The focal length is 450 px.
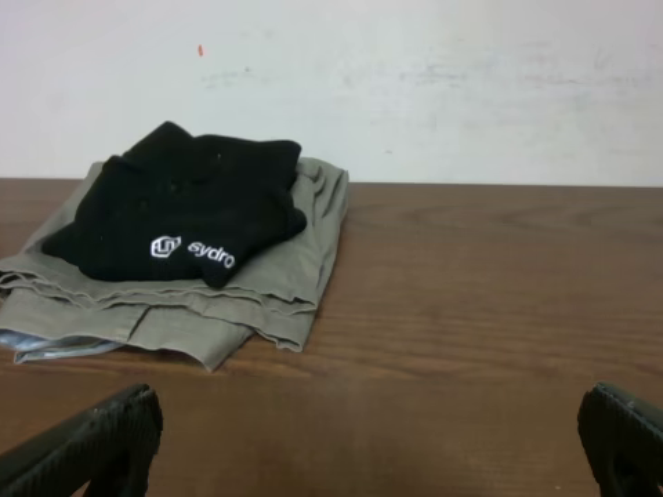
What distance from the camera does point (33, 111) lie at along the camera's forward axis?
60.8cm

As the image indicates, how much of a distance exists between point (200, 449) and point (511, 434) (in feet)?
0.632

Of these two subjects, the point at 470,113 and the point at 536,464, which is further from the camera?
the point at 470,113

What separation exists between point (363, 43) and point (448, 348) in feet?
1.225

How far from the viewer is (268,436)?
0.929 ft

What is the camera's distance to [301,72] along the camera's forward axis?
55.2 cm

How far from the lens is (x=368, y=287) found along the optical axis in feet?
1.356

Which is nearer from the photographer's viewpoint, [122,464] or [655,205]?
[122,464]

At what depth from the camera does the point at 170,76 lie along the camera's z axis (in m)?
0.569

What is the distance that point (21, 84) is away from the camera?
59.0 centimetres

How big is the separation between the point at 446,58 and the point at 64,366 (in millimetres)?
493

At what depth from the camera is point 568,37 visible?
50.1 centimetres

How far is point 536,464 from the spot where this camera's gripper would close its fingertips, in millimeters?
217

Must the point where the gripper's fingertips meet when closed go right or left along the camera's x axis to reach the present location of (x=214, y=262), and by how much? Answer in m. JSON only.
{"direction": "left", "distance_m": 0.092}

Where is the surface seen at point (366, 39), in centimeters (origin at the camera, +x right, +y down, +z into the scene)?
(4.2, -24.6, 52.5)

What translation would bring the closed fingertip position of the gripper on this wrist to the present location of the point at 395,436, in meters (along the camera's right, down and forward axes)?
(0.032, 0.084, 0.182)

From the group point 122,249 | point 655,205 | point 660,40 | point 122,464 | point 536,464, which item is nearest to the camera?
point 122,464

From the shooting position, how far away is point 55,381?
0.331 meters

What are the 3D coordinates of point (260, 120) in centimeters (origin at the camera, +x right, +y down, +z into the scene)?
(-9.0, -16.4, 58.9)

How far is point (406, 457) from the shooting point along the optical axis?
0.264m

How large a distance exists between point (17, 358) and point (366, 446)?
264mm

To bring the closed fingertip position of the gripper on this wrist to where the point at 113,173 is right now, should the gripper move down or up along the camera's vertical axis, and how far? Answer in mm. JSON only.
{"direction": "up", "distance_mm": 100}

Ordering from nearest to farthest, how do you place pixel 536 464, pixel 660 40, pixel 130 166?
pixel 536 464, pixel 130 166, pixel 660 40

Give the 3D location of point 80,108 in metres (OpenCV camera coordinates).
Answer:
(-0.317, -0.179, 0.600)

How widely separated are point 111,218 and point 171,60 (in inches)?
10.88

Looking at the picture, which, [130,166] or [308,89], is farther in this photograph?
[308,89]
